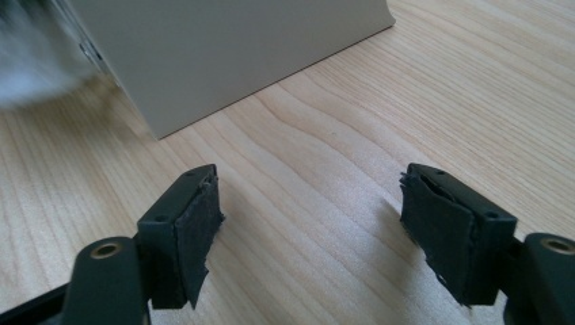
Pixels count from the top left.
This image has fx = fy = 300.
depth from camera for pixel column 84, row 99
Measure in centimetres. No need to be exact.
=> 14
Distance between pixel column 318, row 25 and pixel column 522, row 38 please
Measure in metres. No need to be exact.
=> 0.11
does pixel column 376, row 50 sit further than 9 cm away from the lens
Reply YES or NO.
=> YES
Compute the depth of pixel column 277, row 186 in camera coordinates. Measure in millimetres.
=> 113
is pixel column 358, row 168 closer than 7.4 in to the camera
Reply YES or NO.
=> YES
